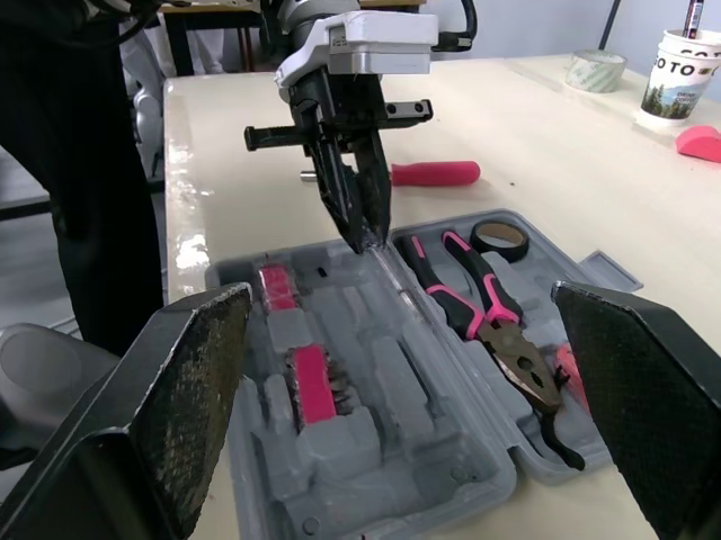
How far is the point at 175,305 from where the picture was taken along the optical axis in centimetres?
7.7

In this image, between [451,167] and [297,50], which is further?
[451,167]

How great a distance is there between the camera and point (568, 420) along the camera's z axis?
0.219 m

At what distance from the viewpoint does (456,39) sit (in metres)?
0.217

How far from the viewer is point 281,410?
0.217m

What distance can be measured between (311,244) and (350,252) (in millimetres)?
28

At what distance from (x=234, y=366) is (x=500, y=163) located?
422 mm

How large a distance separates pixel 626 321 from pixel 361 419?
0.160 meters

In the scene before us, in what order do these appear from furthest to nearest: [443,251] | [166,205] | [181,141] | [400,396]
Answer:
1. [181,141]
2. [166,205]
3. [443,251]
4. [400,396]

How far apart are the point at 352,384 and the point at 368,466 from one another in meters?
0.045

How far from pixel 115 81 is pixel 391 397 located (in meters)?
0.713

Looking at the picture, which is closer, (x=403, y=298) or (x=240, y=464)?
(x=240, y=464)

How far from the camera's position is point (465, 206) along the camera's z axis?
0.384 m

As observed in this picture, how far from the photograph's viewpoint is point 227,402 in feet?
0.275

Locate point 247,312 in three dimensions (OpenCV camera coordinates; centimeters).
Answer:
(-2.5, 0.9, 9.7)

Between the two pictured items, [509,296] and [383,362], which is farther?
[509,296]

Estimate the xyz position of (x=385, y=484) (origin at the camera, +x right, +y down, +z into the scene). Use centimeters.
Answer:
(1.1, 9.5, 19.7)

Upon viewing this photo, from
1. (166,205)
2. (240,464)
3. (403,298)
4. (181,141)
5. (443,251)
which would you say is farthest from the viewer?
(181,141)

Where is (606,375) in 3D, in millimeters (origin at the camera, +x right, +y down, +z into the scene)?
(45, 19, 81)

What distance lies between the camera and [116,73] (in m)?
0.683

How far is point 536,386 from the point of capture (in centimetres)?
22.8

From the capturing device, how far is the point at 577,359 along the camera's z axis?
93 mm

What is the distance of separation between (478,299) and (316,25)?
0.182 m
